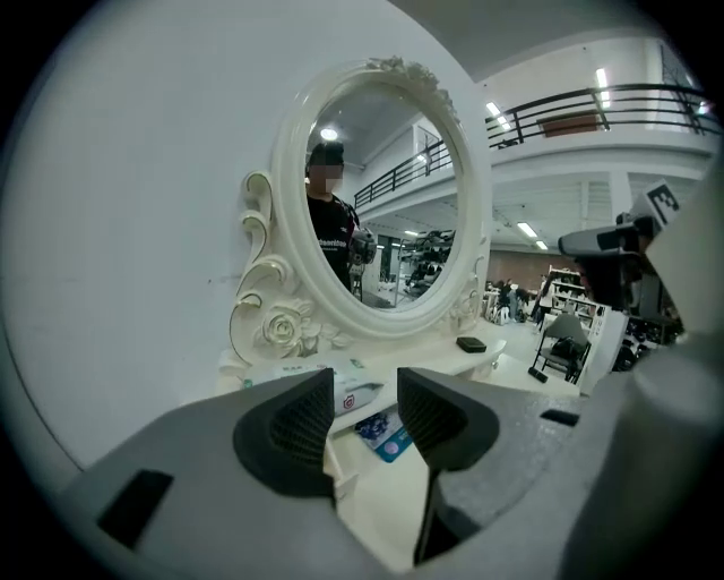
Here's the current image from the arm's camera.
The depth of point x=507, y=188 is 204.4 cm.
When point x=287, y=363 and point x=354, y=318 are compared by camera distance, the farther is point x=354, y=318.
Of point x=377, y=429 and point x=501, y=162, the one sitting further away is point x=501, y=162.
